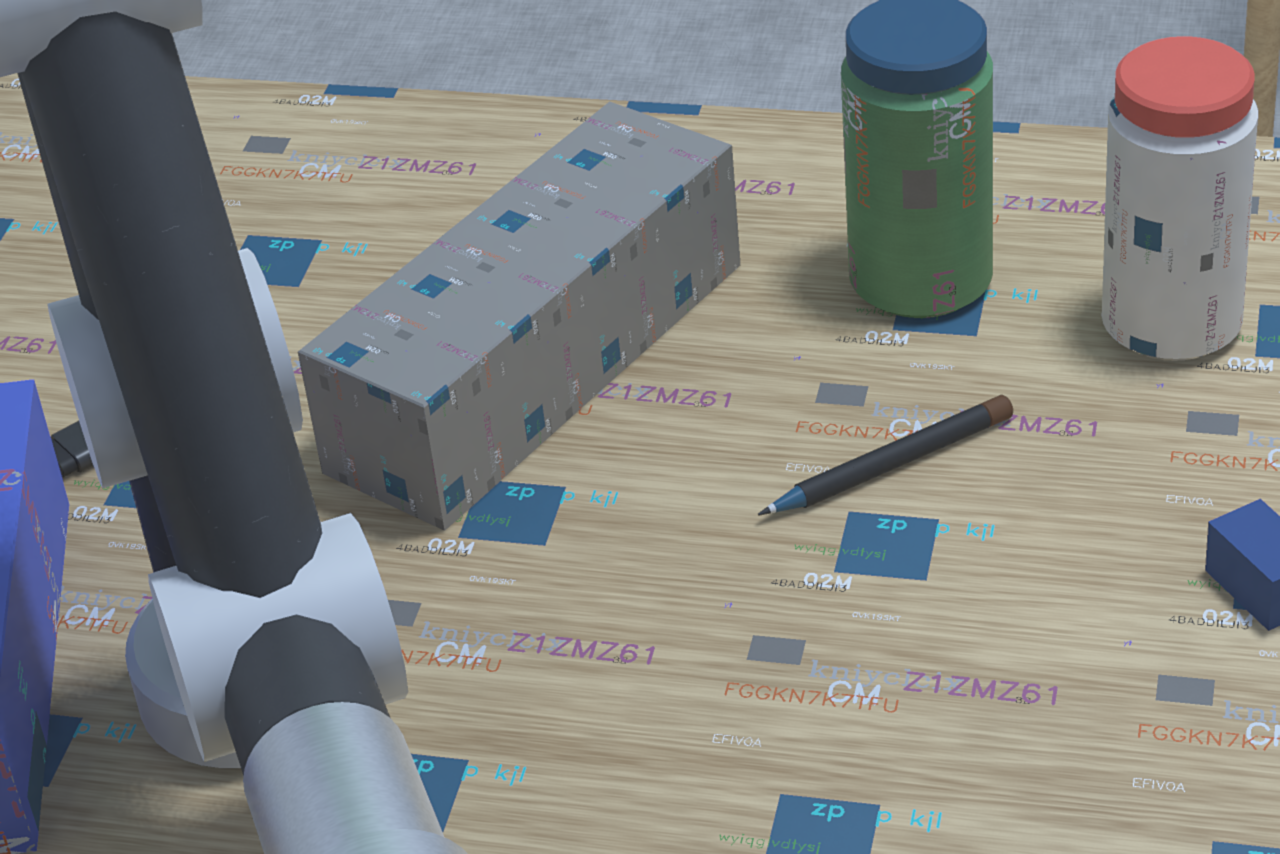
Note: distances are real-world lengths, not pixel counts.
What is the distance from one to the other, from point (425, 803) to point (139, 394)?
0.173 m

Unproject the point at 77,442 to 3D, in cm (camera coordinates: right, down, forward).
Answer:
(-24.3, 0.7, 122.0)

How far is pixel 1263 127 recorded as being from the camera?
7.519 feet

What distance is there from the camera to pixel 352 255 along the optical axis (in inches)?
52.22

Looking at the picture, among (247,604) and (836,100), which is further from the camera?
(836,100)

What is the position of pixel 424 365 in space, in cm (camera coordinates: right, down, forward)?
(-8.8, -2.5, 114.8)

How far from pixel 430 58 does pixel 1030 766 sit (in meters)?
1.751

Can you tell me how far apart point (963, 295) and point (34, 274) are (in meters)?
0.439

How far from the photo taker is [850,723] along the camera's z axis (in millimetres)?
1071

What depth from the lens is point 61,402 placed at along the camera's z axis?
1.259m

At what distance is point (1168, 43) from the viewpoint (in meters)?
1.169

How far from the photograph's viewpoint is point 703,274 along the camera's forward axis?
1.271 metres

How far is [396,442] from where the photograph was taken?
3.792 feet

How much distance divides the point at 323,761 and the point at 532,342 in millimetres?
324

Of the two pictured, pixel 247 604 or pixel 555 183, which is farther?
pixel 555 183

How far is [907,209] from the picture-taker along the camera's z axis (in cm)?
121.1

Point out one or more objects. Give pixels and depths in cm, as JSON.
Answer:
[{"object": "box", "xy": [521, 313], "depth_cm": 116.9}, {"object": "jar", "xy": [918, 155], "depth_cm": 119.2}]

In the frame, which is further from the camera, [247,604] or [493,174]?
[493,174]
